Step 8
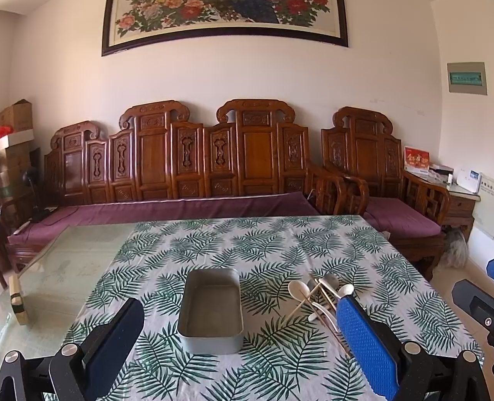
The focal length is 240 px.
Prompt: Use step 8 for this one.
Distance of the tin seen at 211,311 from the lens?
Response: 18.6 in.

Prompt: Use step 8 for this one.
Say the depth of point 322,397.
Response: 10.7 in.

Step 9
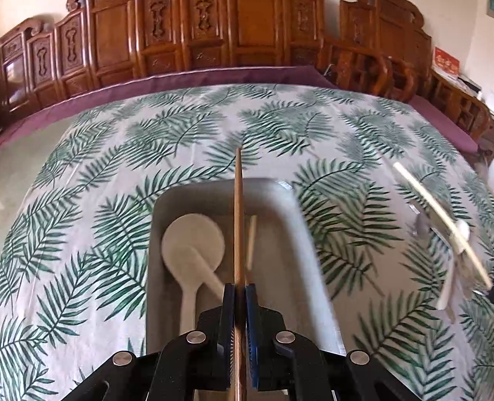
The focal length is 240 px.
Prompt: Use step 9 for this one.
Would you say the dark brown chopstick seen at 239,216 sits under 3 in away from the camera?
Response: No.

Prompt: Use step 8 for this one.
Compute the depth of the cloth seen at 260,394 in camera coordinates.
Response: 11.2 in.

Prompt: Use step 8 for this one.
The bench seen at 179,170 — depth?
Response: 60.0 in.

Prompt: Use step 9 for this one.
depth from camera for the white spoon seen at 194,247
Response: 7.8 in.

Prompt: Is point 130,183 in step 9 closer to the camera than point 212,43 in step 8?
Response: Yes.

